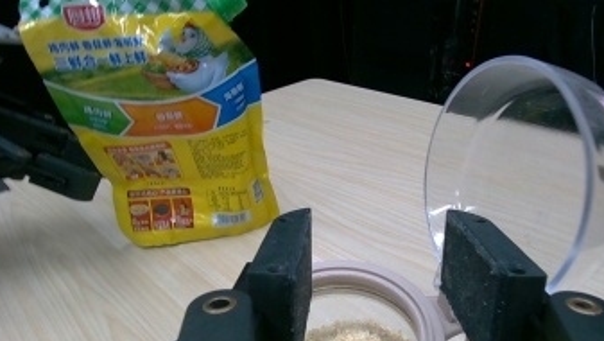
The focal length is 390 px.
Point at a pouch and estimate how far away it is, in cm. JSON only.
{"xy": [163, 124], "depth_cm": 28.3}
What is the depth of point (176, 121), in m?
0.282
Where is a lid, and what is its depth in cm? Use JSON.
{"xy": [531, 162], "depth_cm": 13.9}
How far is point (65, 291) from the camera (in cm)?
29.8
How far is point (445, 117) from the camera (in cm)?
14.9
